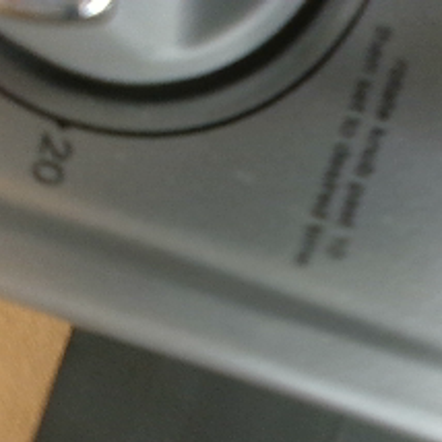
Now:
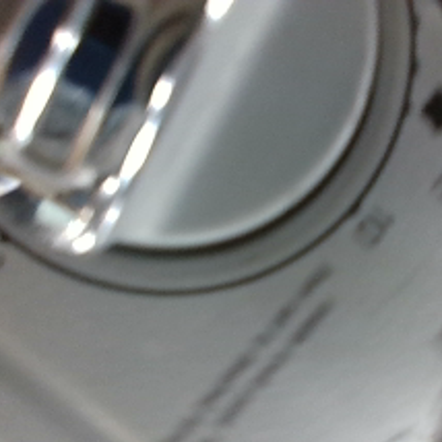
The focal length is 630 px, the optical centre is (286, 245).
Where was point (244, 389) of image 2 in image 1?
[350, 184]
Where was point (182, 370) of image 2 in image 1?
[283, 188]
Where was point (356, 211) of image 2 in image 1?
out of view
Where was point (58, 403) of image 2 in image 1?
[180, 263]
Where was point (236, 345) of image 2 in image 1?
[325, 144]
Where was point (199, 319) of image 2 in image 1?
[278, 131]
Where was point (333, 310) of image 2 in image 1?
[407, 70]
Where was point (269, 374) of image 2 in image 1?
[369, 160]
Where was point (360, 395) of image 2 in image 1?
out of view
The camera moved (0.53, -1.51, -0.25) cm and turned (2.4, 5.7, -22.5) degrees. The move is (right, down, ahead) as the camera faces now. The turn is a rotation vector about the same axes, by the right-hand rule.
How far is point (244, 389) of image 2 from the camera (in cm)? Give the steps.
Same point in image 1: (350, 184)
Lens distortion: small
Without the rotation = (350, 184) rotated by (-2.4, -5.7, 22.5) degrees = (302, 227)
Parallax in y = 227 - 389 = -162 px
Pixels from centre = 227 - 245 = -18 px
Depth = (focal length * move down - pixels from centre * move ahead) / parallax = (630 * (-1.51) - (-18) * (-0.25)) / (-162) = (-951.3 - 4.5) / (-162) = -955.8 / (-162) = 5.9 cm
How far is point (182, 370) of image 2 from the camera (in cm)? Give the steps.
Same point in image 1: (283, 188)
Lens distortion: small
Without the rotation = (283, 188) rotated by (-2.4, -5.7, 22.5) degrees = (239, 205)
Parallax in y = 205 - 370 = -165 px
Pixels from centre = 205 - 245 = -40 px
Depth = (focal length * move down - pixels from centre * move ahead) / parallax = (630 * (-1.51) - (-40) * (-0.25)) / (-165) = (-951.3 - 10) / (-165) = -961.3 / (-165) = 5.8 cm
